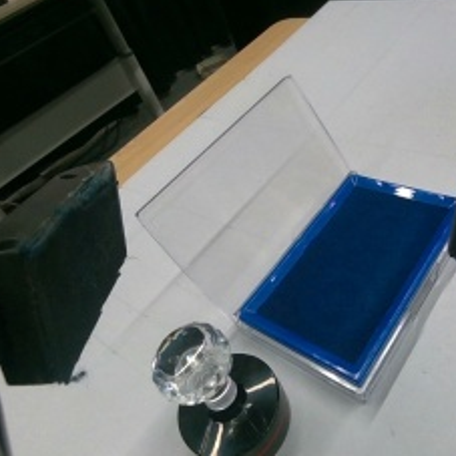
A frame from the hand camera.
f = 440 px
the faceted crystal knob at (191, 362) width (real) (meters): 0.031
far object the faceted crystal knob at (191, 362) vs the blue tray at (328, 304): blue tray
